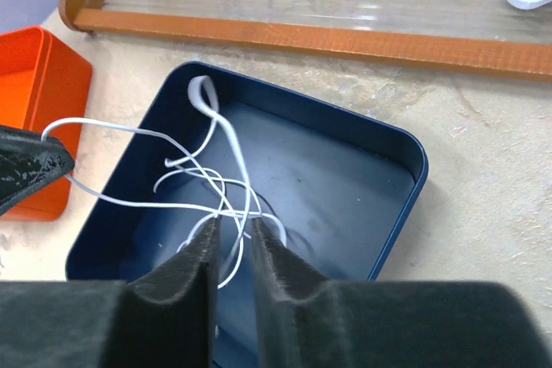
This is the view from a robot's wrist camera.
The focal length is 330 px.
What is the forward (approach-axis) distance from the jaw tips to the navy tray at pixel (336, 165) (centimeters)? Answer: 8.2
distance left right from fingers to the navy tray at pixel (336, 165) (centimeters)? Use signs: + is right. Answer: 7.3
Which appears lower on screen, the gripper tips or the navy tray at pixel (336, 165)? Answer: the gripper tips
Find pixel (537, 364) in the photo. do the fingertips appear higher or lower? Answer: higher
